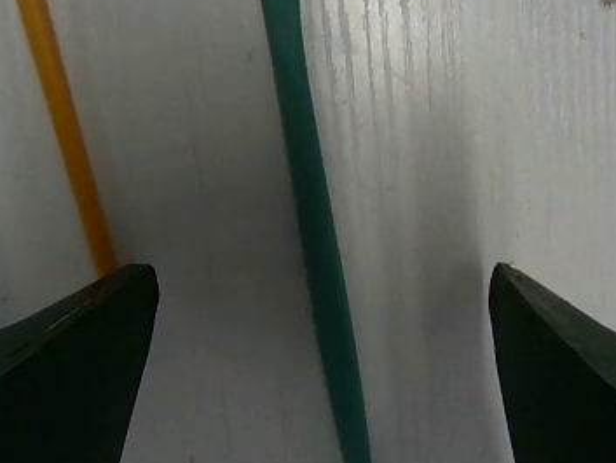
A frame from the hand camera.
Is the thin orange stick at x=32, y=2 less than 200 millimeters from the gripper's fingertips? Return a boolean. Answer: True
